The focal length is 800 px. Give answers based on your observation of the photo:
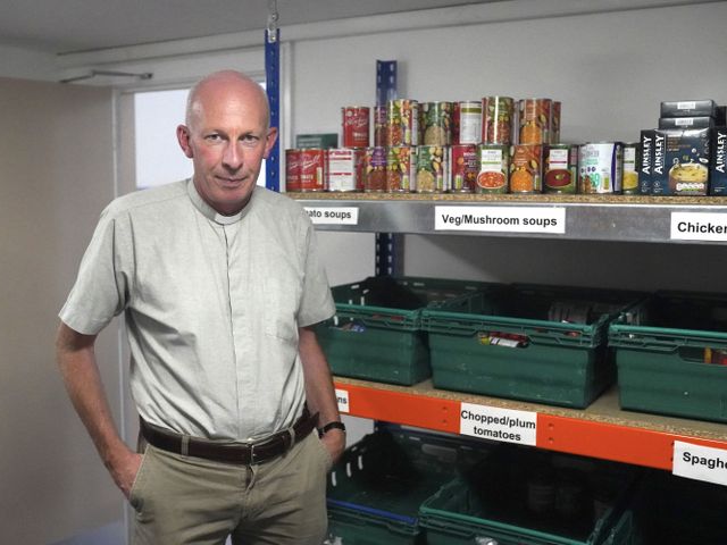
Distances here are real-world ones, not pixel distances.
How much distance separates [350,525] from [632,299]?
94 centimetres

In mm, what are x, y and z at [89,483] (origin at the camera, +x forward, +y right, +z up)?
(3516, -1201, -923)

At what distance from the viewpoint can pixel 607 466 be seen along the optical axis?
2205 millimetres

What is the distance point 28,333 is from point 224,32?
143 cm

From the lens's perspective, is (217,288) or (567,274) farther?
(567,274)

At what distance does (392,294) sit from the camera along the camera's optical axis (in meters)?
2.44

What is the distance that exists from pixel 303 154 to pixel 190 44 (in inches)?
48.6

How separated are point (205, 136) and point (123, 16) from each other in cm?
120

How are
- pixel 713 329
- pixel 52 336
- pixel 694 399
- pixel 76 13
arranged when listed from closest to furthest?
pixel 694 399, pixel 713 329, pixel 76 13, pixel 52 336

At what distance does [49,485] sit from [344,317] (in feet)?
6.53

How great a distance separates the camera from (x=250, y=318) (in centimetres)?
170

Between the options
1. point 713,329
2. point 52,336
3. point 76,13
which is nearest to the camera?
point 713,329

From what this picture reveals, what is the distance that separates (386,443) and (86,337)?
107cm

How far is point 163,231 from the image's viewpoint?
1686 mm

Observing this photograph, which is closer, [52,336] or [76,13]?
[76,13]

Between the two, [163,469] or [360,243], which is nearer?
[163,469]

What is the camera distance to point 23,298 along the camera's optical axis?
3195 mm

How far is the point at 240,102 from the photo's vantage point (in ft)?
5.41

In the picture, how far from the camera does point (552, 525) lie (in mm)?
2090

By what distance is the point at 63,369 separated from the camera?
1726 mm

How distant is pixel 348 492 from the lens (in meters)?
2.29

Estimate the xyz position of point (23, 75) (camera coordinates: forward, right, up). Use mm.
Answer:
(3301, -1398, 810)

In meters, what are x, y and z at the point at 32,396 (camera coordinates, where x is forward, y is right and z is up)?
(3.26, -1.35, -0.51)
